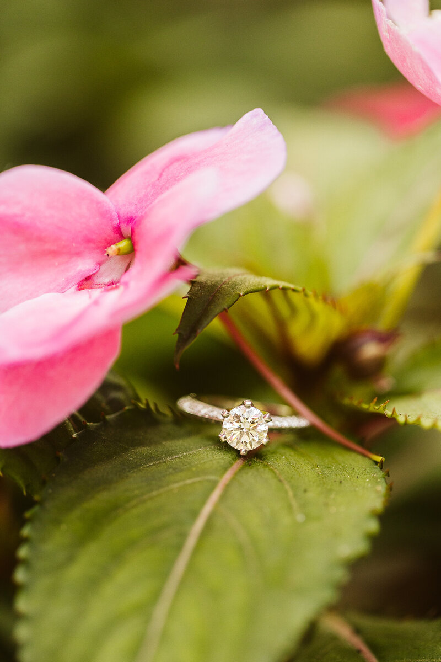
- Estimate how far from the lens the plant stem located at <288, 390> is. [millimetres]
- Around 135 millimetres.
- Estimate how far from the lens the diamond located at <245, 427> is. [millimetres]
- Around 123 millimetres.
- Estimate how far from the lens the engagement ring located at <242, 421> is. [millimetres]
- Around 124 millimetres.
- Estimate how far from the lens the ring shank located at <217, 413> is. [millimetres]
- Around 131 millimetres.
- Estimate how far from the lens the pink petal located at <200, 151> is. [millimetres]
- Around 114 millimetres.
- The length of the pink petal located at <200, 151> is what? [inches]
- About 0.9 inches, I think.
